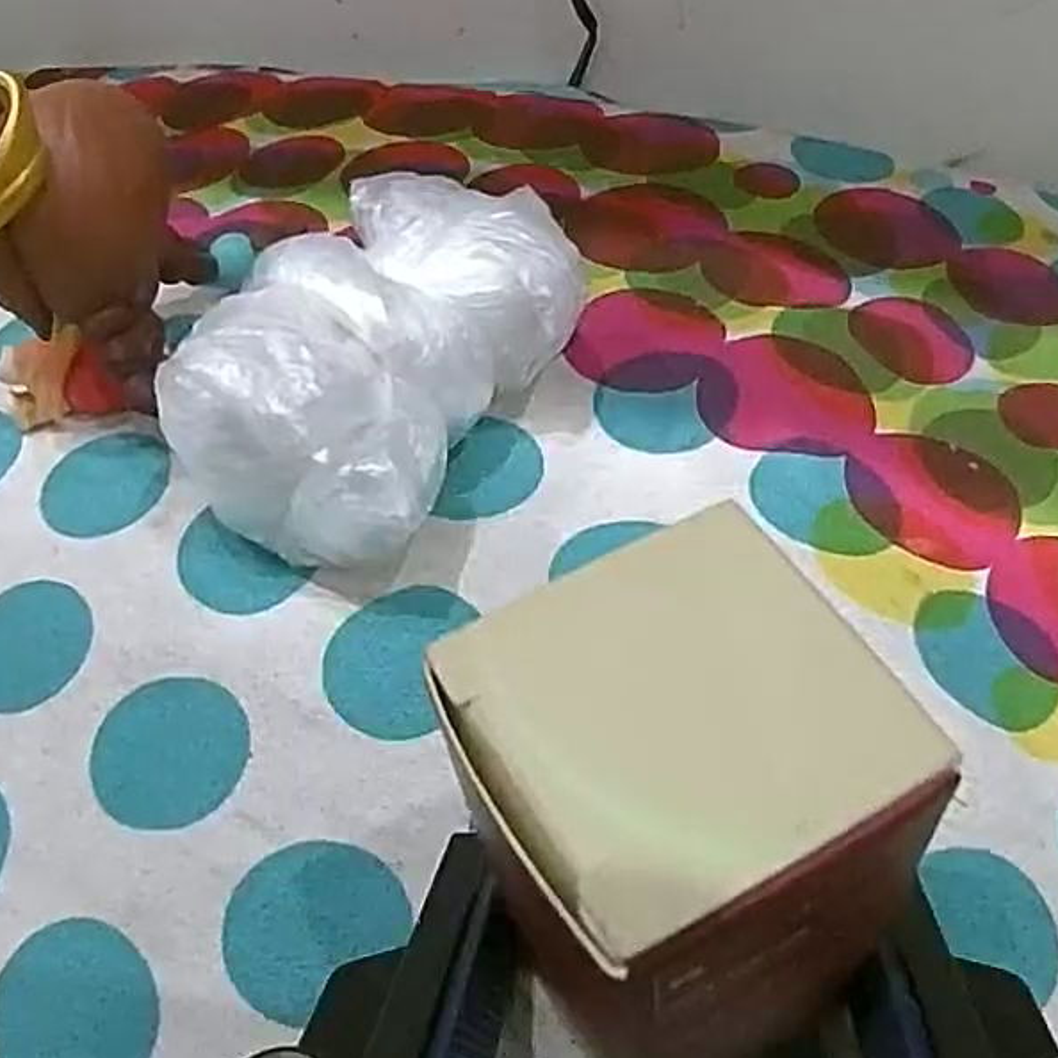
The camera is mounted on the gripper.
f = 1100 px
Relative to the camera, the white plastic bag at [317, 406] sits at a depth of 5in.
